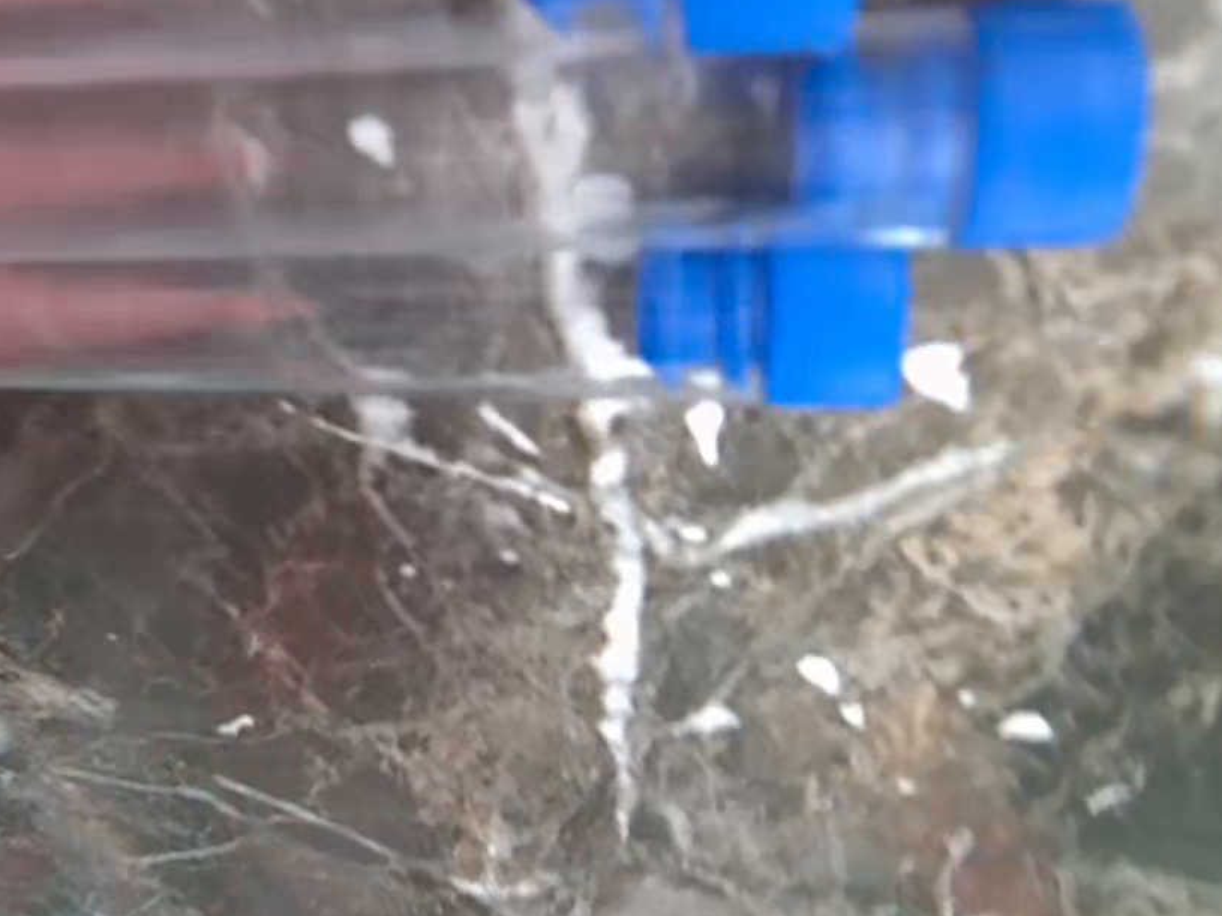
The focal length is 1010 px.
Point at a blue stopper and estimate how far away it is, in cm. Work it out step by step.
Pixel: (1062, 50)
Endpoints: (977, 119), (1147, 130)
Span in pixels = √((1147 − 977)² + (130 − 119)²) = 170 px
Actual span ≈ 1.0 cm
Depth = focal length × actual span ÷ span in pixels = 1010 × 1.0 ÷ 170 = 5.9 cm
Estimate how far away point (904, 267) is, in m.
0.075
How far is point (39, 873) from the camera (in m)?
0.239
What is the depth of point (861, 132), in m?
0.067
